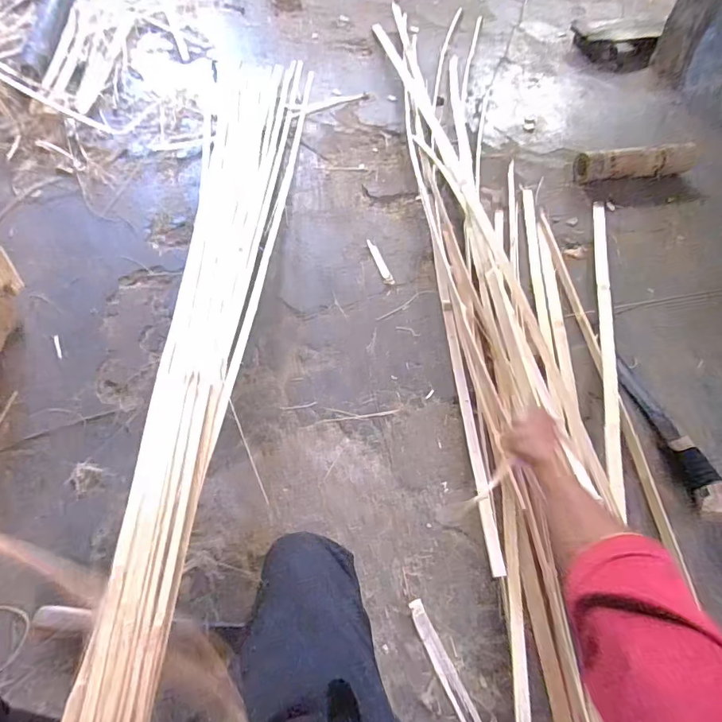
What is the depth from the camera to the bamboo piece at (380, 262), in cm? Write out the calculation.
Edge pixels: (367, 239), (391, 285)
Physical size across the line of sight ≈ 12.4 cm
Size in pixels = √((391 − 367)² + (285 − 239)²) = 52 px
Focal length ≈ 460 px
Distance = focal length × physical size / size in pixels = 460 × 12.4 / 52 = 109.7 cm
